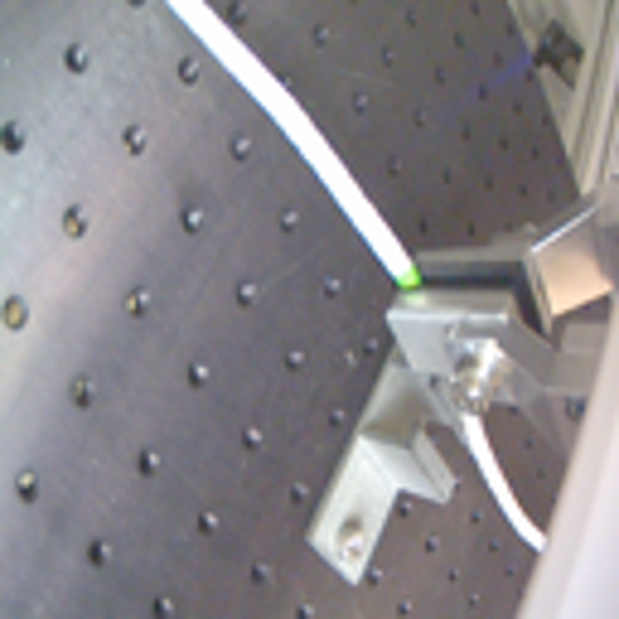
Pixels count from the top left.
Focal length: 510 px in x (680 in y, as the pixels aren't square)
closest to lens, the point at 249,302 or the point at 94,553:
The point at 94,553.
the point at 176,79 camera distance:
13.9 cm.
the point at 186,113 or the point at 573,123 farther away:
The point at 573,123.
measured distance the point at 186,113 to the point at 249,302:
4.7 cm.
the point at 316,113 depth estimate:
17.0 cm.
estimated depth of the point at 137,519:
13.1 cm.
